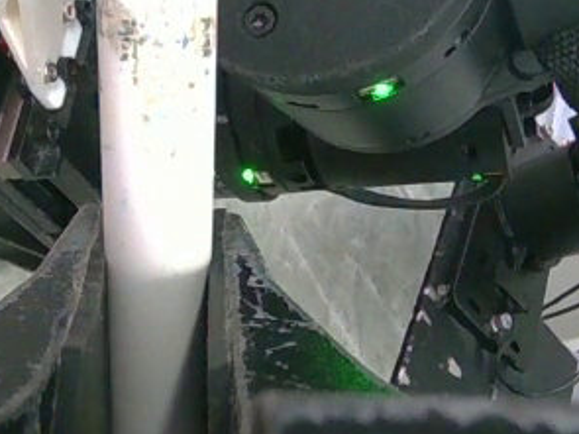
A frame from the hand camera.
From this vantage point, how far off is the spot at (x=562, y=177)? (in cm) That's 51.3 centimetres.
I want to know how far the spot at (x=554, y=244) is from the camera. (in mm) Around 538 millimetres.
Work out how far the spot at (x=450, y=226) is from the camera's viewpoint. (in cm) Depth: 52.2 centimetres.
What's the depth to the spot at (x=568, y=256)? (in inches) I'd estimate 21.6 inches.
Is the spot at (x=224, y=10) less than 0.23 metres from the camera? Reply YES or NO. YES
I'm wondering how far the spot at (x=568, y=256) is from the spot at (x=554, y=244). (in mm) Roughly 17 millimetres in a straight line.
